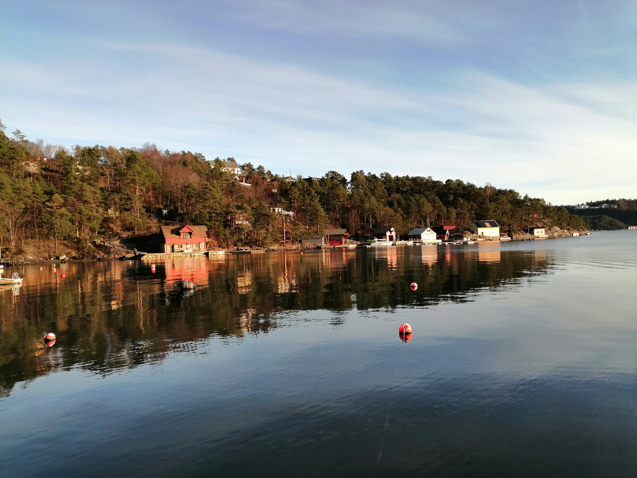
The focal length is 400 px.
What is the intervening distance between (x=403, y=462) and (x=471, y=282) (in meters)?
31.1

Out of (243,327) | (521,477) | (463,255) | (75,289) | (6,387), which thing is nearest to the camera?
(521,477)

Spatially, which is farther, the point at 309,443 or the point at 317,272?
the point at 317,272

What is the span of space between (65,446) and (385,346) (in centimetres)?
1168

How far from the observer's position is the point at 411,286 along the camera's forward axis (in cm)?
3391

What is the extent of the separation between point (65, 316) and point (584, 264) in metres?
55.8

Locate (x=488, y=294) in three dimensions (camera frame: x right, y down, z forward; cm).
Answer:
(1265, 412, 3008)

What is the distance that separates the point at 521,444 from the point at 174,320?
18906 millimetres

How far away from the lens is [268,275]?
46.4 m

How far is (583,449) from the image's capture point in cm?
902

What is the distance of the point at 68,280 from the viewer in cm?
4475

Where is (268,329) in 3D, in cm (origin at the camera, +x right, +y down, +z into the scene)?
(-261, 467, 2102)

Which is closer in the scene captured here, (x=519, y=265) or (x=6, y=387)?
(x=6, y=387)

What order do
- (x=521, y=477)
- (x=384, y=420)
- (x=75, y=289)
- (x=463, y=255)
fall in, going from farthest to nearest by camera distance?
(x=463, y=255), (x=75, y=289), (x=384, y=420), (x=521, y=477)

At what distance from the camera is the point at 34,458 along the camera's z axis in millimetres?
9328

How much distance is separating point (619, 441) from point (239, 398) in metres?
9.75

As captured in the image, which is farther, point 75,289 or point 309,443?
point 75,289

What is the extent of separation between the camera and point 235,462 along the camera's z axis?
8867mm

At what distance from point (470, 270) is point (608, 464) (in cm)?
4175

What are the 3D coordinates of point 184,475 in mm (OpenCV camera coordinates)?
(-2794, 4949, 8469)

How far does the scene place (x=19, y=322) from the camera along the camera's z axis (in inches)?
923

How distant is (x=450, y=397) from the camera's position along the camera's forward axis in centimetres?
1187

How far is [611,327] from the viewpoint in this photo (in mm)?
19172
